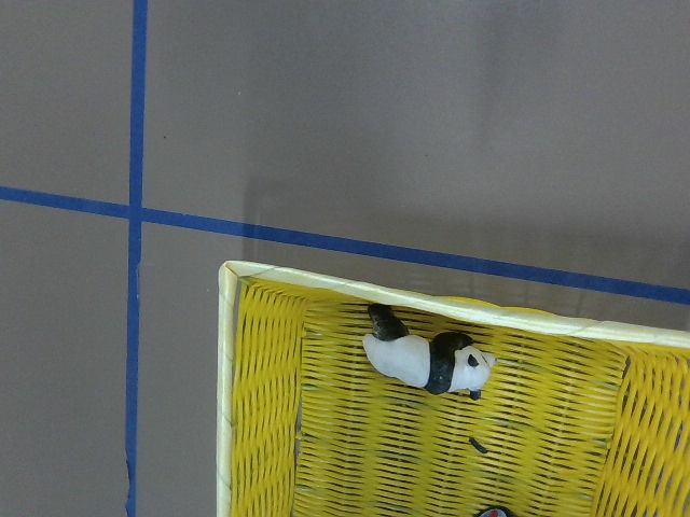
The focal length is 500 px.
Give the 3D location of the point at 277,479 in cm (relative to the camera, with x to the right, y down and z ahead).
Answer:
(-5.0, 16.6, 36.9)

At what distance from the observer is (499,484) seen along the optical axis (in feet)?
1.189

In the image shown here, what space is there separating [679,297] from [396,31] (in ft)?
0.815

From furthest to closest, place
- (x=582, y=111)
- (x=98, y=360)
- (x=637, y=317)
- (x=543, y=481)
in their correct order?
(x=98, y=360) → (x=543, y=481) → (x=637, y=317) → (x=582, y=111)

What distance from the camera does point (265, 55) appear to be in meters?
0.323

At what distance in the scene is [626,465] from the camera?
1.082 ft

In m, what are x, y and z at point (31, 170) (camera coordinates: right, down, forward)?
(-0.232, -0.064, 0.367)

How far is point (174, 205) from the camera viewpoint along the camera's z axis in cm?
35.7

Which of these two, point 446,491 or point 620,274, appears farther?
point 446,491

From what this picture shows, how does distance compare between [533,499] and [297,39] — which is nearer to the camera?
[297,39]

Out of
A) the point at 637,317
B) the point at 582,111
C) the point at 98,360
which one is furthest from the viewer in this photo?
the point at 98,360

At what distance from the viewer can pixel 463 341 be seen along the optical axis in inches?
12.96

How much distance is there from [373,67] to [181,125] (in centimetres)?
13.7

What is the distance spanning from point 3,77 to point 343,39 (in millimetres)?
246

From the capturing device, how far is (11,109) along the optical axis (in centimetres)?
35.8

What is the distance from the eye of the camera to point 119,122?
34.8 centimetres

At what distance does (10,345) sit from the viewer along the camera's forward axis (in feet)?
1.330

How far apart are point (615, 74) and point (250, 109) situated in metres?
0.227

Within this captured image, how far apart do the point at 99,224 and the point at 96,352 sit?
0.344ft

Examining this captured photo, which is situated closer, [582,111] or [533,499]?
[582,111]

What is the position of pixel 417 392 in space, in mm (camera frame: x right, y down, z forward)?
(52, 97, 356)

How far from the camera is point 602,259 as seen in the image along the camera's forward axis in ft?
1.054

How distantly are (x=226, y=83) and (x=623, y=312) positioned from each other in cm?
30.4
